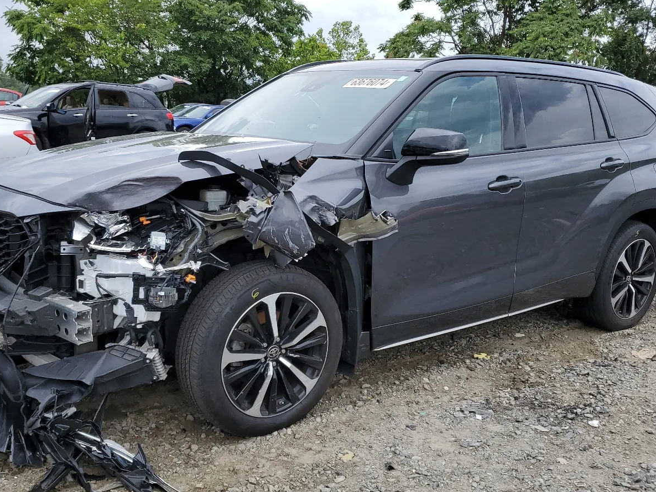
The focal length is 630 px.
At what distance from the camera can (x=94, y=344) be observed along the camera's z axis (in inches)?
106

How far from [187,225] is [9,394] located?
1001 mm

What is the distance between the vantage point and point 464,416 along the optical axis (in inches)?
136

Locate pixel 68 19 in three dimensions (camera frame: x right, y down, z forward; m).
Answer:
(-11.96, -10.40, 29.25)

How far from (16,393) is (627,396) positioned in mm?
3295

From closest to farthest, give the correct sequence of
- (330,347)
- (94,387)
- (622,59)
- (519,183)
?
(94,387), (330,347), (519,183), (622,59)

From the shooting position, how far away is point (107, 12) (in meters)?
30.3

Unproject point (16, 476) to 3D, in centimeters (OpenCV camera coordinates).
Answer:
(-134, 100, 263)

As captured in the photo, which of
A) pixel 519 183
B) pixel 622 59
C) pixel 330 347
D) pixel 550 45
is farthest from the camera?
pixel 622 59

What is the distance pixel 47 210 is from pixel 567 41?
81.7 feet

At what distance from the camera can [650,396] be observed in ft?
12.4

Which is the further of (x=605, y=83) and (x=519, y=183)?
(x=605, y=83)

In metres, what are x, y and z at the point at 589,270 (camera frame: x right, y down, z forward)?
(1.77, 0.17, 4.35)

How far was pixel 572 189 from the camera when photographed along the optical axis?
13.3 feet

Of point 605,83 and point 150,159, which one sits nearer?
point 150,159

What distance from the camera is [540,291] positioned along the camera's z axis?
4.08m

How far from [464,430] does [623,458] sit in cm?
75

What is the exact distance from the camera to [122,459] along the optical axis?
265cm

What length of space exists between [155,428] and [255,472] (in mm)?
632

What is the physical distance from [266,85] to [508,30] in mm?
24903

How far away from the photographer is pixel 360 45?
121 feet

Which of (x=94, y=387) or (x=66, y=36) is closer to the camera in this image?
(x=94, y=387)

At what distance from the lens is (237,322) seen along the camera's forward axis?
279 centimetres
